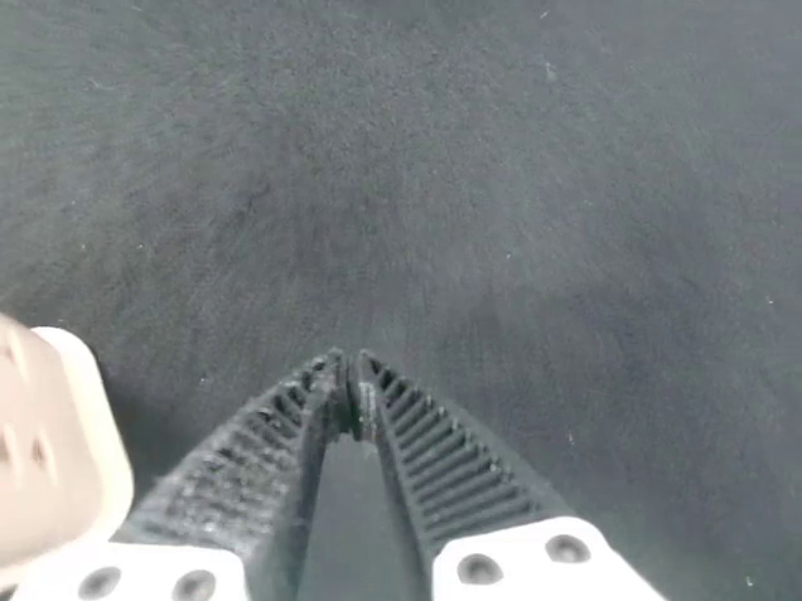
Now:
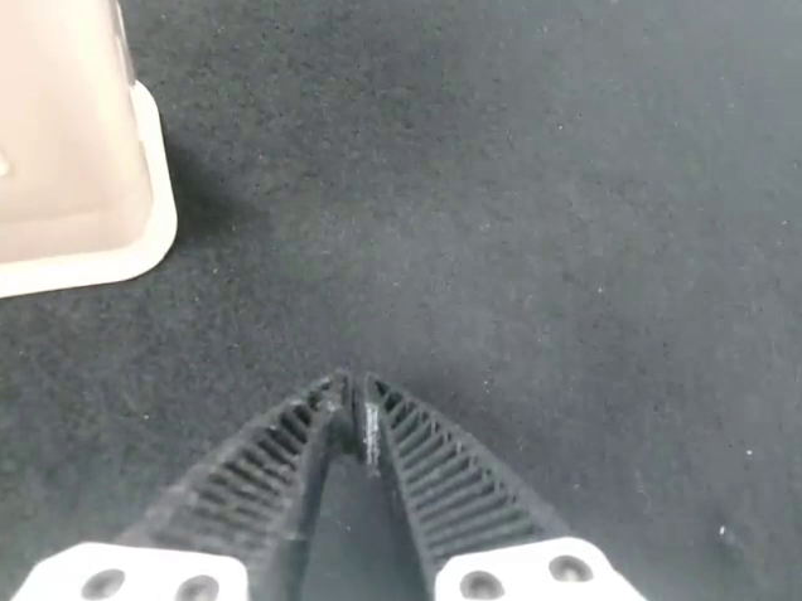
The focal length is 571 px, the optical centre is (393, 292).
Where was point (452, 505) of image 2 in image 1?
moved
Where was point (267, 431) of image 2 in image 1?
on the gripper
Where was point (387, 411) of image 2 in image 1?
on the gripper
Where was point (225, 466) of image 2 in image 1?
on the gripper
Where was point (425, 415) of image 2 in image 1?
on the gripper
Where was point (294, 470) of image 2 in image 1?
on the gripper
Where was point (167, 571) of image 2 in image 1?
on the gripper
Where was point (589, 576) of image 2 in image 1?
on the gripper
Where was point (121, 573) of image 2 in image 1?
on the gripper
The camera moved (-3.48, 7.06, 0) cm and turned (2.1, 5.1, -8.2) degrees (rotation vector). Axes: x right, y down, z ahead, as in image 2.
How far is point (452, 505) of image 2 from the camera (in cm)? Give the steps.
In image 1: it moved, so can't triangulate
Estimated depth ≈ 8.9 cm
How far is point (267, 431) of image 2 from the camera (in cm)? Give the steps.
In image 1: it moves with the camera, so can't triangulate
Estimated depth ≈ 10.2 cm
